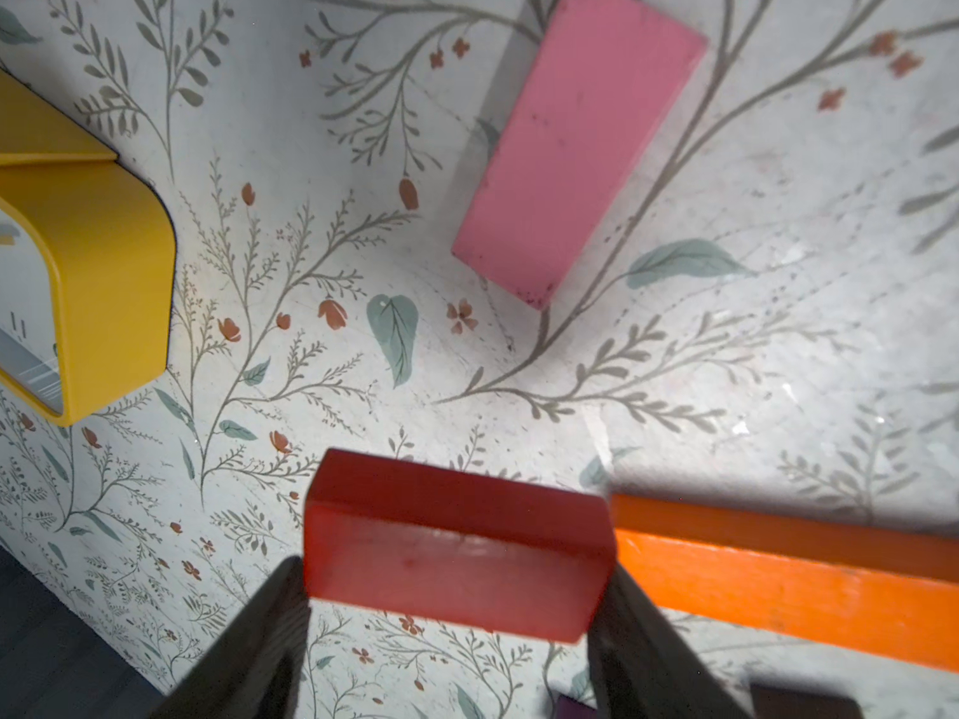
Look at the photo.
Query: How far is the pink block at (579, 135) from where the picture was taken in millimetres?
Result: 89 mm.
Query: What width must the gripper clear to close on the pink block at (579, 135) in millimetres?
Result: 28 mm.
Query: How far away does the red block at (460, 531) sit from the point where this was shot in millimetres?
Result: 81 mm.
